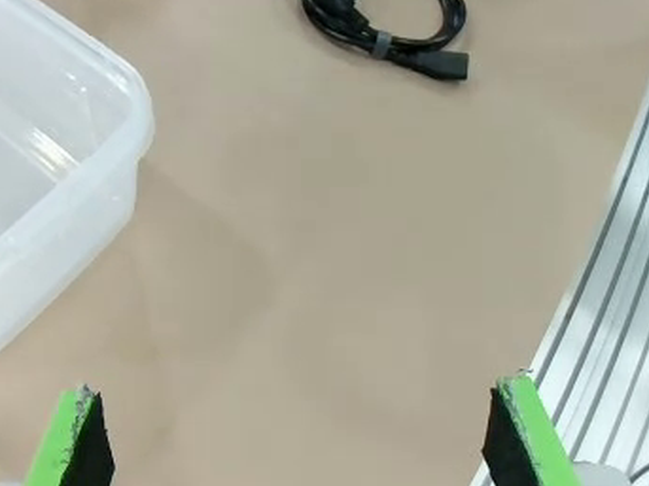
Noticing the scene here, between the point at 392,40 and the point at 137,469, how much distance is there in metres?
0.39

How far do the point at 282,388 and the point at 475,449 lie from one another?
12.7 centimetres

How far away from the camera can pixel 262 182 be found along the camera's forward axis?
1.593 feet

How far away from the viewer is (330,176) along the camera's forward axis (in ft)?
1.63

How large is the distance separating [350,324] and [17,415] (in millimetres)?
218

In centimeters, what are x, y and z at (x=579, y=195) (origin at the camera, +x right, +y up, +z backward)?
(20.5, 3.7, -52.5)

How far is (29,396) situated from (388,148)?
0.31 meters

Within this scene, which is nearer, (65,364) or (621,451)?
(65,364)

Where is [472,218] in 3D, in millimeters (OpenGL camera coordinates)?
(109, 18, -498)

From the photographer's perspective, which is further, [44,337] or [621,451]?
[621,451]

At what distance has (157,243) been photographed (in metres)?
0.45

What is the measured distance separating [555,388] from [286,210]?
1.021 feet

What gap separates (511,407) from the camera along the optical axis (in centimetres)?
12.6

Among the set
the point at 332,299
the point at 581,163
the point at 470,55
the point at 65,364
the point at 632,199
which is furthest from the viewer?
the point at 632,199

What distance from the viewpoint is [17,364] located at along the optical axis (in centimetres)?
39.3

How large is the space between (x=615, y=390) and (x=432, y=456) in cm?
29.1

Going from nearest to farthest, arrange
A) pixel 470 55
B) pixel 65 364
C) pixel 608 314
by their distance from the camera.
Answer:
pixel 65 364, pixel 470 55, pixel 608 314

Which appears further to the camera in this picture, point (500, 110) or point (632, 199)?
point (632, 199)

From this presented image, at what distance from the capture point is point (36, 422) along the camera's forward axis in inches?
14.86

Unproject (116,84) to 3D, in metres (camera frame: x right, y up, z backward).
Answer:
(-0.120, 0.092, -0.376)

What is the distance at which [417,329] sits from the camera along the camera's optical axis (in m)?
0.45

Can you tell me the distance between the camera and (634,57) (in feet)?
2.06

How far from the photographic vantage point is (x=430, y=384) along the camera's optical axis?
0.43 m
